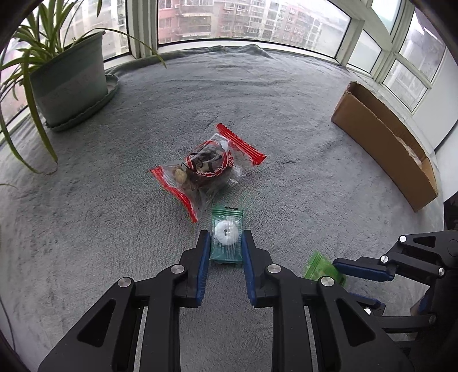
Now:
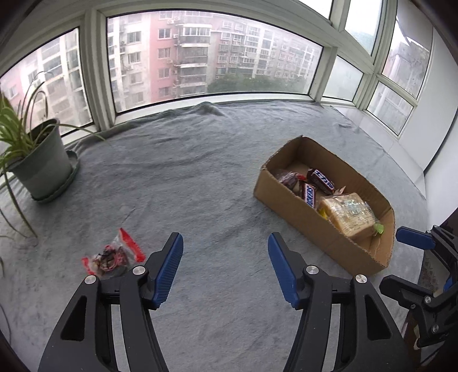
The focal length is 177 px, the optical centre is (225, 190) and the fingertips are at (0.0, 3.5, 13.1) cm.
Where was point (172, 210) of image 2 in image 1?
[266, 119]
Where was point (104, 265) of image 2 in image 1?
[205, 168]
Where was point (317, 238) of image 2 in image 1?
[389, 162]
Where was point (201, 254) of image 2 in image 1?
[313, 162]
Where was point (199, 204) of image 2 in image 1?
[290, 118]
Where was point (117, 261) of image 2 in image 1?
[227, 160]
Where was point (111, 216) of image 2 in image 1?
[185, 123]
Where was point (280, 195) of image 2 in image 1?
[363, 117]
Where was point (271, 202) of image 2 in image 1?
[351, 126]
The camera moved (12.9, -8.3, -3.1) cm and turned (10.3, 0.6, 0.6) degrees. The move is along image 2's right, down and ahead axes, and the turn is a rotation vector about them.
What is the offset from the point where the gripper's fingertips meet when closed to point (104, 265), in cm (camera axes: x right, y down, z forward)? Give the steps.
Match in image 1: (205, 168)
Lens distortion: too large to triangulate
Depth by eye ~ 16.2 cm
Right of the camera ~ -14.6 cm
Down from the camera ~ 9.1 cm
Offset = (right, down, depth) - fingertips = (-14.6, 9.1, 16.2) - (0.0, 3.5, 13.1) = (-14.6, 5.6, 3.1) cm
Between the fingers? no
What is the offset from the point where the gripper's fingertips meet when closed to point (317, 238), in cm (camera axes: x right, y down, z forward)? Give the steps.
Match in image 1: (389, 162)
Lens distortion: too large to triangulate
Depth by eye ~ 22.9 cm
Right of the camera ~ 13.6 cm
Down from the camera ~ 7.1 cm
Offset = (right, down, depth) - fingertips = (13.6, 7.1, 22.9) - (0.0, 3.5, 13.1) = (13.6, 3.6, 9.8) cm
Between the fingers? no
